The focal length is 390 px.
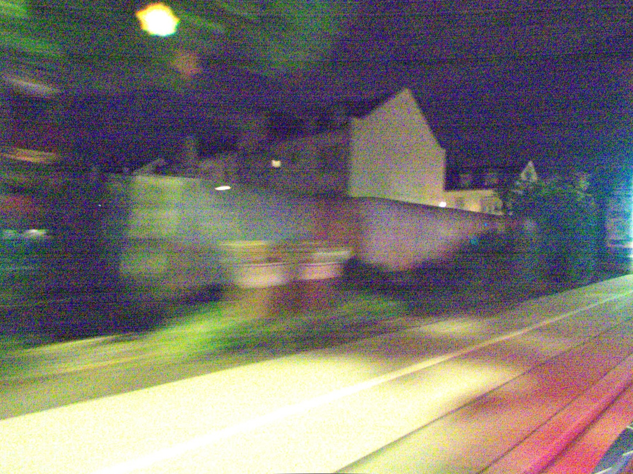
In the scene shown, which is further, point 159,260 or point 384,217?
point 384,217

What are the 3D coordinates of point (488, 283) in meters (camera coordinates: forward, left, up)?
(8.32, -3.67, -0.95)

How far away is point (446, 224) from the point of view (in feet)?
28.9

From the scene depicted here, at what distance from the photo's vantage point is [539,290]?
9.16m

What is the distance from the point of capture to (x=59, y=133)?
1452 centimetres

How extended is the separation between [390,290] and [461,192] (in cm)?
3755

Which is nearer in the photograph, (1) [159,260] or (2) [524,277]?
(1) [159,260]

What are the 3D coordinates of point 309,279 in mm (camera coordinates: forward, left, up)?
(5212, 88, -535)

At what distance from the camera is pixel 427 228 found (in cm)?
835

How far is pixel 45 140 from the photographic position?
14250 millimetres

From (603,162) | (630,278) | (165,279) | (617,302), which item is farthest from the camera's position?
(603,162)

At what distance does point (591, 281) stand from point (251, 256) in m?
10.8

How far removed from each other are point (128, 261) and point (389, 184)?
778 inches

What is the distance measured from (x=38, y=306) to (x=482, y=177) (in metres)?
42.1

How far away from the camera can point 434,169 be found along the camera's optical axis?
90.2 ft

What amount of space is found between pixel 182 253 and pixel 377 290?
3158 mm

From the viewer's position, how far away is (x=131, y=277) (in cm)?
610

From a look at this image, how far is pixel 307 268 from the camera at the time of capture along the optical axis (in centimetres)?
519

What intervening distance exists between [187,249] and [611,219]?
15857 mm

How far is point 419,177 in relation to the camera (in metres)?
26.3

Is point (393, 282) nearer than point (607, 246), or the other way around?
point (393, 282)

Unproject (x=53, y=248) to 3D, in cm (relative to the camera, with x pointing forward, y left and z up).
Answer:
(658, 435, -18)

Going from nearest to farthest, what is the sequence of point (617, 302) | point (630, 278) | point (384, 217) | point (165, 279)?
point (165, 279) → point (384, 217) → point (617, 302) → point (630, 278)
